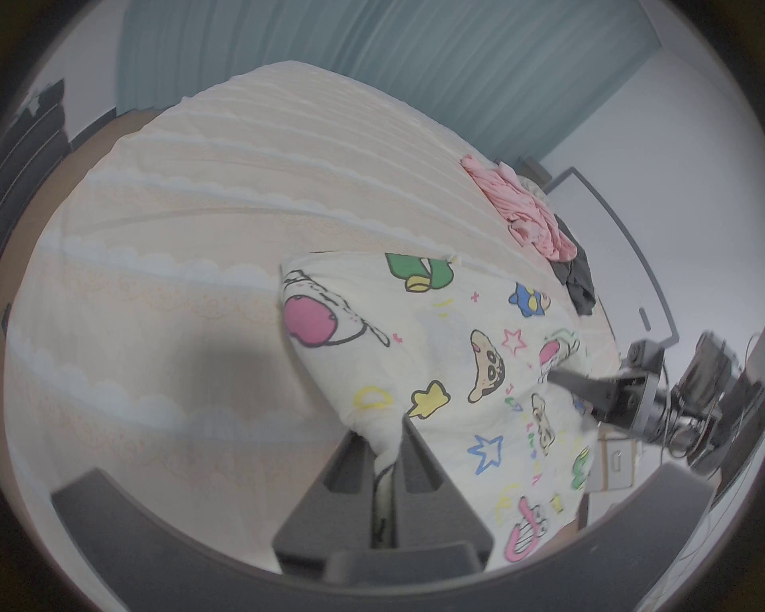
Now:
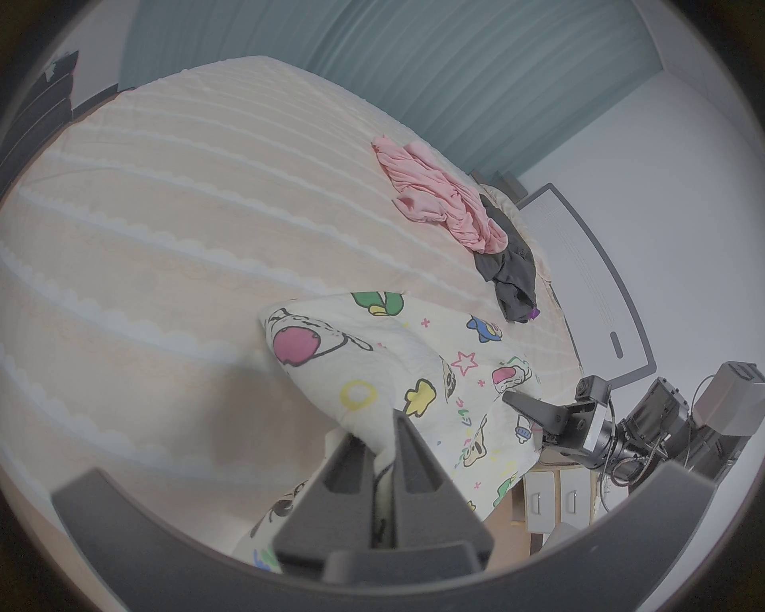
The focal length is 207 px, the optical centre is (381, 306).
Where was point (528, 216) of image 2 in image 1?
[556, 200]
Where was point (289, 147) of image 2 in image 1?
[443, 187]
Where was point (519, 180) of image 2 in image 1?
[542, 164]
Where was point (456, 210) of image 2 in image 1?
[544, 231]
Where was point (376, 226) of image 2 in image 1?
[519, 261]
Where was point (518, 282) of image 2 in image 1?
[582, 283]
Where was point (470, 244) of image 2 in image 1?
[549, 255]
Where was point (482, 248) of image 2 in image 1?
[557, 257]
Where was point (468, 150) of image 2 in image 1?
[493, 139]
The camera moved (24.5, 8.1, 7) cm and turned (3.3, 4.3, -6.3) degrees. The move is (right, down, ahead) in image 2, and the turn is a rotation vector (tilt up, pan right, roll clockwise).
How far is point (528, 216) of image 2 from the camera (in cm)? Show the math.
In image 1: (556, 200)
Lens distortion: too large to triangulate
Depth ≈ 132.8 cm
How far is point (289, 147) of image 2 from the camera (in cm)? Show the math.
In image 1: (443, 187)
Lens distortion: too large to triangulate
Depth ≈ 25.8 cm
